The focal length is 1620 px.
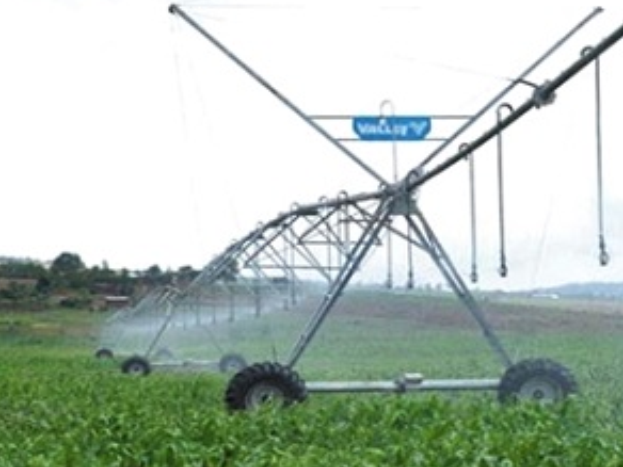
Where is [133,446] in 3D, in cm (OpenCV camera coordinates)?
(-138, 166, 1273)

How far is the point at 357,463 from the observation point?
10914 mm

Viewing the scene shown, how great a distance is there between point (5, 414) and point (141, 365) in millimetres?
14098

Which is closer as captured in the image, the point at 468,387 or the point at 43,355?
the point at 468,387

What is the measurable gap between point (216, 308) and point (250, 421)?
2366 centimetres

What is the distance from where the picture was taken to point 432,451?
11.9m

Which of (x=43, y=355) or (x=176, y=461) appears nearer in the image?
(x=176, y=461)

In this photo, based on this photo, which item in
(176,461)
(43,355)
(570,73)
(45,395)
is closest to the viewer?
(176,461)

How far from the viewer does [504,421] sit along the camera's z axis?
15052mm

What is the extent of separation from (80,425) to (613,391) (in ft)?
28.7

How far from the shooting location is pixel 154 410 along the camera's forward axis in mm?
19165

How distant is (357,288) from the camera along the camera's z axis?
977 inches

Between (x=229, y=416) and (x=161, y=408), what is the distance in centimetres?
354

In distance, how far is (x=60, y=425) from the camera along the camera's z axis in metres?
17.3

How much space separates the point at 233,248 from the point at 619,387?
11.2 metres

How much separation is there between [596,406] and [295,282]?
1673 centimetres

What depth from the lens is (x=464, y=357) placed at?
44082 millimetres

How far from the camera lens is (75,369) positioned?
36.3 meters

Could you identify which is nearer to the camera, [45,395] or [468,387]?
[468,387]

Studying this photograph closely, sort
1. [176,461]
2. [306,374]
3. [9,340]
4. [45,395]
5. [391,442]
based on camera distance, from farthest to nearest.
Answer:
[9,340]
[306,374]
[45,395]
[391,442]
[176,461]

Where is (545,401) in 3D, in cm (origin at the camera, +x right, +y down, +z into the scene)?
(266, 192, 1852)

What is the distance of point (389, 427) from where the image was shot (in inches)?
612

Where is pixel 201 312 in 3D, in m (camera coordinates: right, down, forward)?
(-2.70, 1.94, 40.14)
